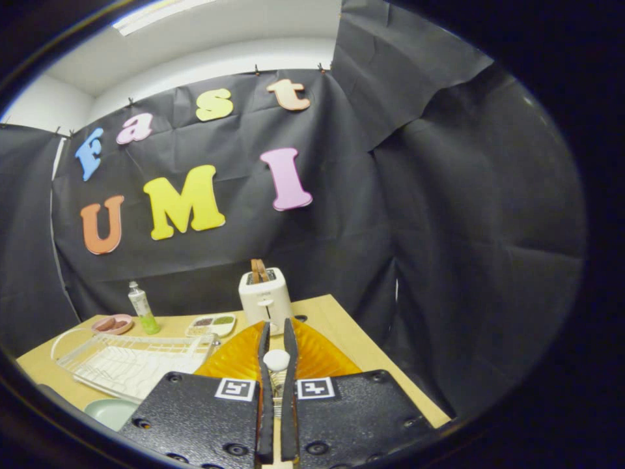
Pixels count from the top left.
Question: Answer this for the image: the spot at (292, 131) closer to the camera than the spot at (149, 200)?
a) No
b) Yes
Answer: a)

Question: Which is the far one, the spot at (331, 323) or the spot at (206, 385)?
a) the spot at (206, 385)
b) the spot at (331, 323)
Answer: b)

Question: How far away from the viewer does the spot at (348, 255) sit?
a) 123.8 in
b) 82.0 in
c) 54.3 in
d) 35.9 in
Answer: d)

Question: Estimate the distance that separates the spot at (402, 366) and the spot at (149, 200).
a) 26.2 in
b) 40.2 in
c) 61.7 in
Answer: c)

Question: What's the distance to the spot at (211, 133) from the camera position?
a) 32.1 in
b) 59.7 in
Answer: a)

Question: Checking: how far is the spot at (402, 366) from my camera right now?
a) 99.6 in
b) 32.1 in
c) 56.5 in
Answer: b)

